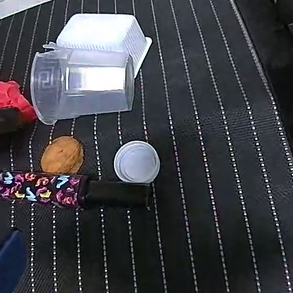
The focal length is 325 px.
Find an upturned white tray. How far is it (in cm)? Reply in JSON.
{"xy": [105, 38], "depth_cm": 26.0}
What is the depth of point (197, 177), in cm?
22.9
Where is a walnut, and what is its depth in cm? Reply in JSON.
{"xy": [61, 154], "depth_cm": 23.8}
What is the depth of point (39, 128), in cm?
27.3
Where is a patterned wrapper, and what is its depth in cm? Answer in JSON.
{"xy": [39, 188], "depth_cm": 22.3}
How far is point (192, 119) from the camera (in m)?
0.251
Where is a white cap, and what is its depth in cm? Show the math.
Location: (137, 162)
Endpoints: (113, 159), (159, 163)
Size in the image = sqrt((159 - 113)**2 + (163 - 159)**2) = 46 px
Real size ~ 3.4 cm
Distance from the camera = focal length * real size / size in the image = 325 * 3.4 / 46 = 24.0 cm
